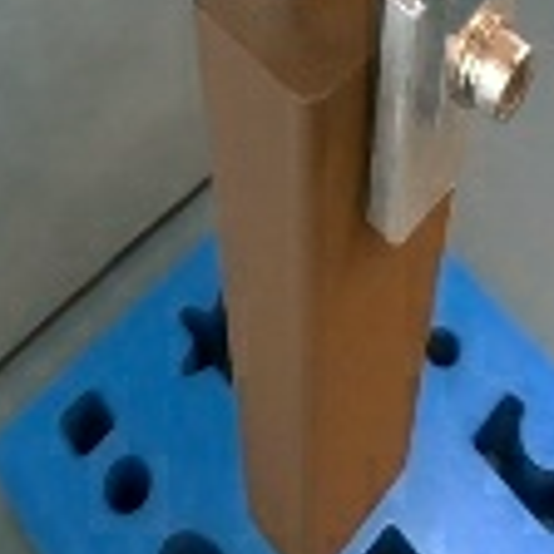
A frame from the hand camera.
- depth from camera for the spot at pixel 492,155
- Close to 50.7 centimetres.
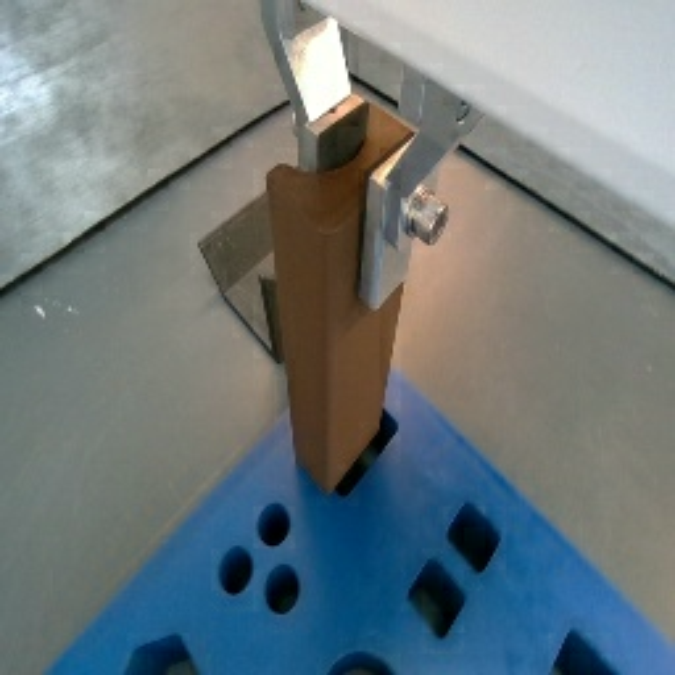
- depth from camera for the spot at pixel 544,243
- Close to 39.1 centimetres.
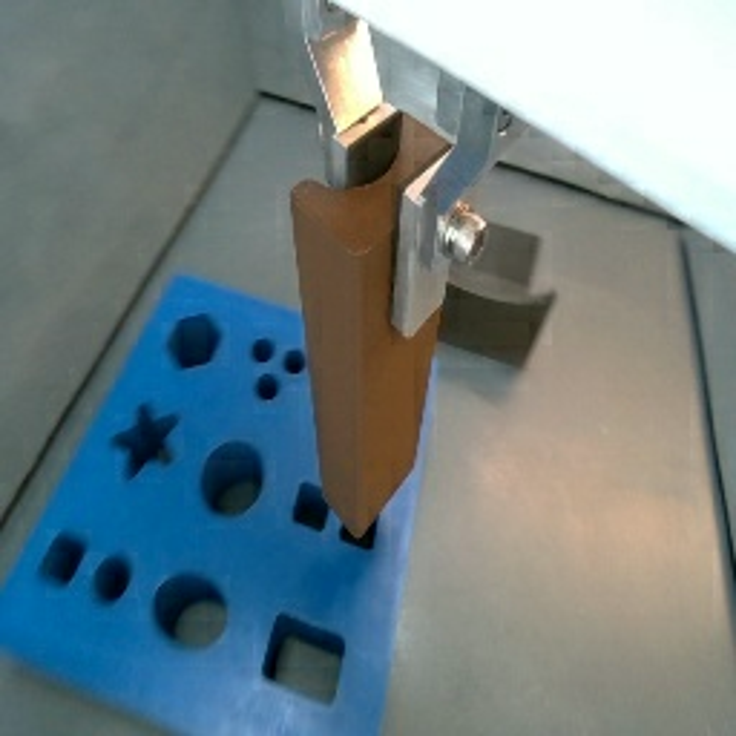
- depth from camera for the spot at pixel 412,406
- Close to 20.0 centimetres.
